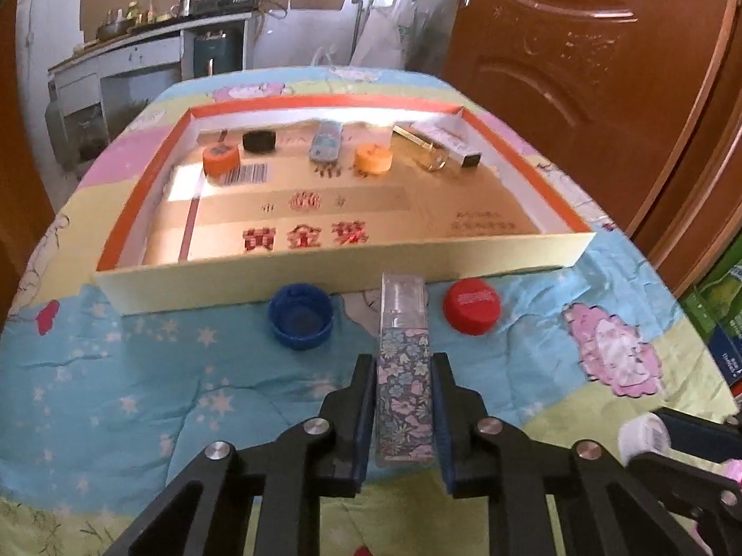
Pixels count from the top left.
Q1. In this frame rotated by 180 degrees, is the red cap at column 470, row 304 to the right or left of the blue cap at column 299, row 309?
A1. left

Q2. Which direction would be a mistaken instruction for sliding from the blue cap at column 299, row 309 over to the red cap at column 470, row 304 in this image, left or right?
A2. left

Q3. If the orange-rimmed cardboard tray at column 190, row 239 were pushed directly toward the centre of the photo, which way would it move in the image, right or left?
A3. right

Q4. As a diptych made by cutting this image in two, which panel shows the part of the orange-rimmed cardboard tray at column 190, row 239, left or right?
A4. left

